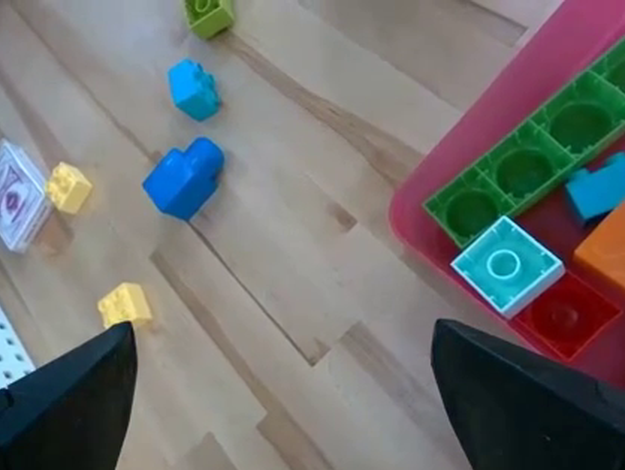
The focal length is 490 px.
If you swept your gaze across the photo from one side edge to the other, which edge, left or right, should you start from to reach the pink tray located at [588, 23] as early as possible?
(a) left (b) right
(b) right
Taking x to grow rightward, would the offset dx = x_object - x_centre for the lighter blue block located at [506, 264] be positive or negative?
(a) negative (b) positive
(b) positive
